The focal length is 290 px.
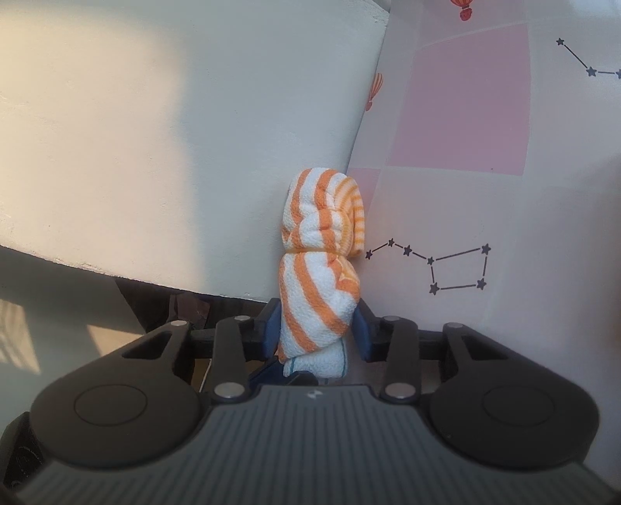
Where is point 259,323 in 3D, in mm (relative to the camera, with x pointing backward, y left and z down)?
(-102, 20, 31)

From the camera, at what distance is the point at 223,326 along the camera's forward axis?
0.090 m

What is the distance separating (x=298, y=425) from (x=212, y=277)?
0.544 ft

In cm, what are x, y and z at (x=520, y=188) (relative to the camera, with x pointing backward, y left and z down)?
(-9.9, -8.6, -2.1)

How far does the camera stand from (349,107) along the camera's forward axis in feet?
0.694

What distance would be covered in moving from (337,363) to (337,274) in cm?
4.1

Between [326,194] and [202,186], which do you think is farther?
[202,186]

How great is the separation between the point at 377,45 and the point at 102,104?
8.58 inches

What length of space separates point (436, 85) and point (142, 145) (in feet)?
0.609

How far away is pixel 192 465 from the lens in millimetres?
34

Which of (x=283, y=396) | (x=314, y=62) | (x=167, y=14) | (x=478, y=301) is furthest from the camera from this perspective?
(x=314, y=62)

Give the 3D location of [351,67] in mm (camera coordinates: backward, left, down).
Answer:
(-203, -29, -135)

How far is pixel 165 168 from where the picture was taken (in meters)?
0.163

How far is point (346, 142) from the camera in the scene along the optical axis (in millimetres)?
219

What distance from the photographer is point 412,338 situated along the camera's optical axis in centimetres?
8.3

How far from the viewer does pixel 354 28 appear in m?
0.193

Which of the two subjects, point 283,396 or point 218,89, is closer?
point 283,396

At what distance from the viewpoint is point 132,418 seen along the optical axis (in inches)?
1.61

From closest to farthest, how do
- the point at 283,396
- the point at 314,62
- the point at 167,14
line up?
the point at 283,396 < the point at 167,14 < the point at 314,62

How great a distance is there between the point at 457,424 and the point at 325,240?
0.325 feet

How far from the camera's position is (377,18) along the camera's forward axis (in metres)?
0.200

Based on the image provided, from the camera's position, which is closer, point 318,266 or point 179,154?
point 318,266

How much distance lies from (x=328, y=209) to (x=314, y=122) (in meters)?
0.095
